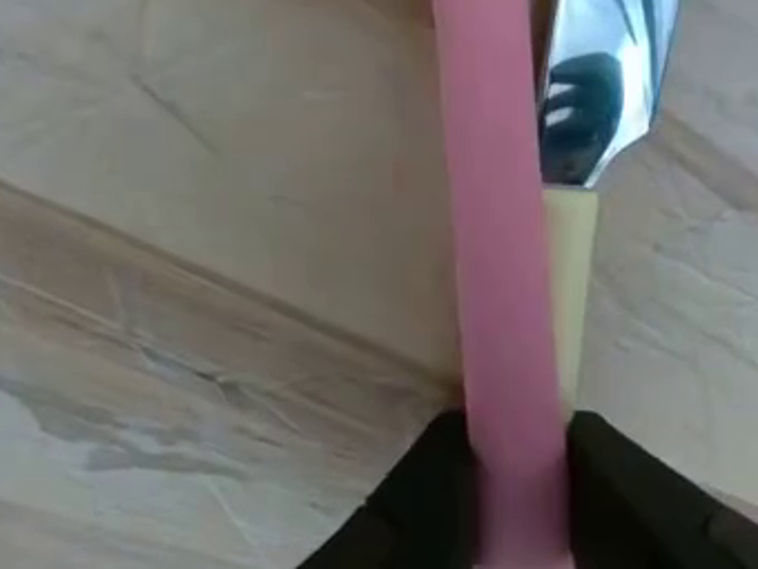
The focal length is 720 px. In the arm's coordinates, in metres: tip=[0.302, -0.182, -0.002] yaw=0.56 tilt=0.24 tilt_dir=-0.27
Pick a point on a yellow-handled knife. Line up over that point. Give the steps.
Yellow-handled knife: at (616, 16)
Going straight down, the gripper lands at: (518, 439)
Gap right in the image: about 0.012 m
Gap up in the image: about 0.059 m
Image right, in the arm's axes = (cos(yaw), sin(yaw)) = (cos(0.56), sin(0.56)) = (0.847, 0.531)
Image up, in the arm's axes = (-sin(yaw), cos(yaw)) = (-0.531, 0.847)
Move = gap right * image right + gap up * image up = 0.012 * (0.847, 0.531) + 0.059 * (-0.531, 0.847) = (-0.021, 0.056) m
Goal = tip + move = (0.302, -0.182) + (-0.021, 0.056) = (0.281, -0.126) m
Length of the move = sqrt((-0.021)^2 + 0.056^2) = 0.060 m
Lined up to begin with (within 0.02 m)? 0.060 >= 0.02, so no
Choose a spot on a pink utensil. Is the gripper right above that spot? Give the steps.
Pink utensil: at (487, 170)
Going straight down, the gripper lands at: (518, 439)
Gap right in the image: about -0.005 m
Gap up in the image: about 0.041 m
Image right, in the arm's axes = (cos(yaw), sin(yaw)) = (cos(0.56), sin(0.56)) = (0.847, 0.531)
Image up, in the arm's axes = (-sin(yaw), cos(yaw)) = (-0.531, 0.847)
Move = gap right * image right + gap up * image up = -0.005 * (0.847, 0.531) + 0.041 * (-0.531, 0.847) = (-0.026, 0.032) m
Goal = tip + move = (0.302, -0.182) + (-0.026, 0.032) = (0.276, -0.150) m
Length of the move = sqrt((-0.026)^2 + 0.032^2) = 0.041 m
Lined up (within 0.02 m)? 0.041 >= 0.02, so no
